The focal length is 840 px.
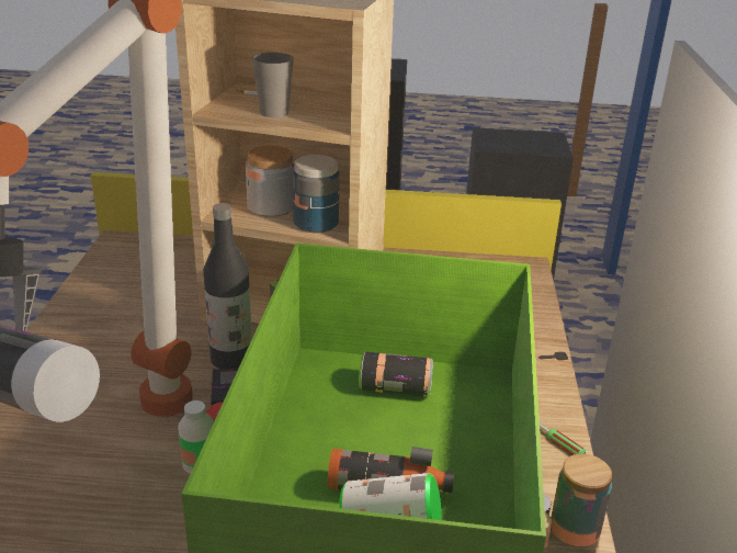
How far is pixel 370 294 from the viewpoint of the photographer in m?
1.471

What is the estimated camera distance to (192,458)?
1.249 m

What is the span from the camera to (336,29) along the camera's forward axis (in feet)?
4.836

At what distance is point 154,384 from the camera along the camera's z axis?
53.78 inches

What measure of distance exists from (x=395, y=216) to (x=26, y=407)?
1.050m

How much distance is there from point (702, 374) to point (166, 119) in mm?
942

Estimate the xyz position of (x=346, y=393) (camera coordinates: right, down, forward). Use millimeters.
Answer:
(-38, 200, 1439)

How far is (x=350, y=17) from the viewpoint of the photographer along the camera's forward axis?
4.142 ft

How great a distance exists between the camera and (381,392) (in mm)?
1444

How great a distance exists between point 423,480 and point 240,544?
222 millimetres

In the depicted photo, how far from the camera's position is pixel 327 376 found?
1.478 m

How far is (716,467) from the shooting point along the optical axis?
1.289 metres

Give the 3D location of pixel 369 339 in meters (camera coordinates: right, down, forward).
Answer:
(0.001, 0.114, 1.519)

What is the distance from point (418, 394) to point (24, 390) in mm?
668

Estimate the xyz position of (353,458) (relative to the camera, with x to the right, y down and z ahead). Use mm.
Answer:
(-21, 263, 1216)

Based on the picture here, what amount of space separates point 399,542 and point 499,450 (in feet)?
1.431

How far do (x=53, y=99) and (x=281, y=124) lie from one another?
431mm

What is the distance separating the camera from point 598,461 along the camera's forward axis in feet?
3.755
